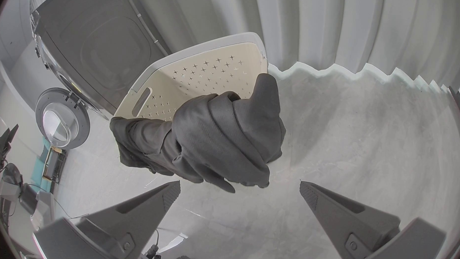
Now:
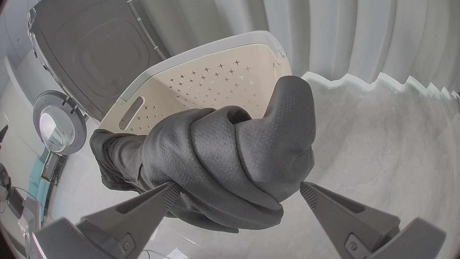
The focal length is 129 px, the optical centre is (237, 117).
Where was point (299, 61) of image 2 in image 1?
[289, 52]
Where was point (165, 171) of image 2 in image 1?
[193, 132]
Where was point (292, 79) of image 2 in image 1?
[264, 75]
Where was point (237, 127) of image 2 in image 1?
[233, 103]
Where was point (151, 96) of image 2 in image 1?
[157, 87]
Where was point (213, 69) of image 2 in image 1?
[211, 62]
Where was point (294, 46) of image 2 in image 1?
[283, 39]
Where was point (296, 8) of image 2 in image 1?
[286, 5]
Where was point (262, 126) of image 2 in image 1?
[245, 101]
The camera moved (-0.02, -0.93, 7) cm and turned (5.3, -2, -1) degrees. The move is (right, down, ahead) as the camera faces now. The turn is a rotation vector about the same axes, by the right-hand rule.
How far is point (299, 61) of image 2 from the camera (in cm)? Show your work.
In image 1: (289, 52)
Lens distortion: too large to triangulate
Depth ≈ 52.8 cm
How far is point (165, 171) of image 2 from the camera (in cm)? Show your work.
In image 1: (193, 132)
Lens distortion: too large to triangulate
Depth ≈ 7.7 cm
